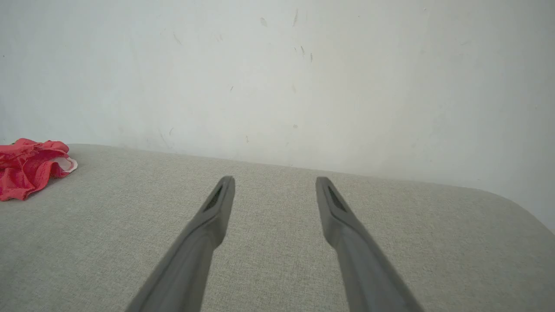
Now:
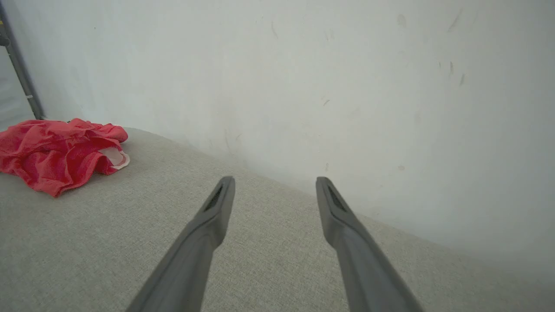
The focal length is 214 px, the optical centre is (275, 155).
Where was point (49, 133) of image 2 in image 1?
[1, 154]
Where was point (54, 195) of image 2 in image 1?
[22, 198]
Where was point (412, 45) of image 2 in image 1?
[275, 38]
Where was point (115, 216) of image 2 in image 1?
[79, 199]
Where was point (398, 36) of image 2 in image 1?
[265, 33]
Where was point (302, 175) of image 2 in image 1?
[232, 150]
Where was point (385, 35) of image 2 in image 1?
[256, 34]
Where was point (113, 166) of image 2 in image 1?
[65, 171]
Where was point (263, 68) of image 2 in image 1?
[177, 69]
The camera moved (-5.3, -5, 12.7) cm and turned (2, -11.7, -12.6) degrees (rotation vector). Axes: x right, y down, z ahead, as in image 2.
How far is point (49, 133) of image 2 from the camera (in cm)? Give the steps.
Match in image 1: (1, 154)
Lens distortion: too large to triangulate
Depth by eye ≈ 29.8 cm
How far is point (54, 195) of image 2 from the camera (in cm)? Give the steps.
Match in image 1: (22, 198)
Lens distortion: too large to triangulate
Depth by eye ≈ 25.4 cm
